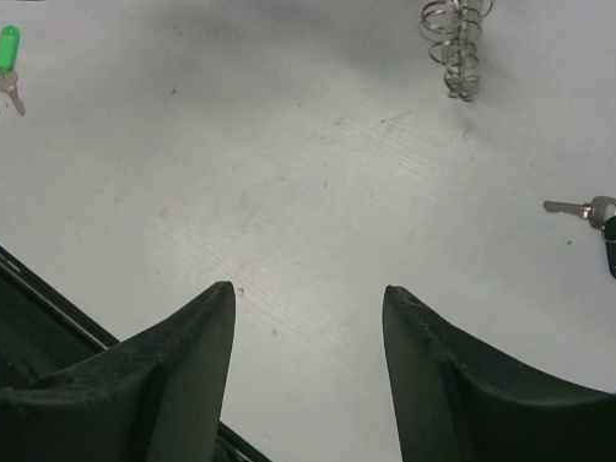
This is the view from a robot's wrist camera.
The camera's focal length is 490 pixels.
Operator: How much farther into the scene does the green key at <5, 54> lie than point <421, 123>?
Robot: around 3.8 inches
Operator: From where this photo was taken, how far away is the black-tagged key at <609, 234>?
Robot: around 13.5 inches
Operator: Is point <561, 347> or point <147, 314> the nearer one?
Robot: point <561, 347>
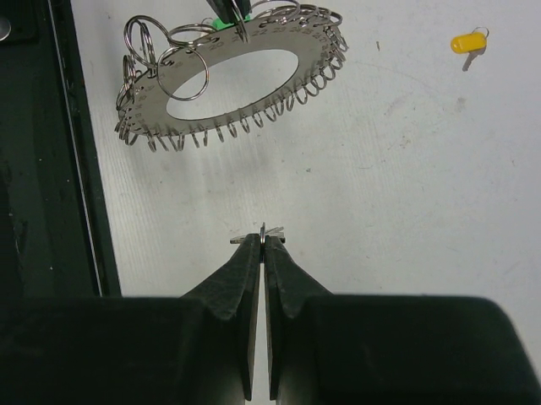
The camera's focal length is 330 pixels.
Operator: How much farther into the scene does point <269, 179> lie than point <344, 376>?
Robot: around 13.6 inches
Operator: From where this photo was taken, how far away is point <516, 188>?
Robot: around 16.5 inches
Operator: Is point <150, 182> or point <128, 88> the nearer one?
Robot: point <128, 88>
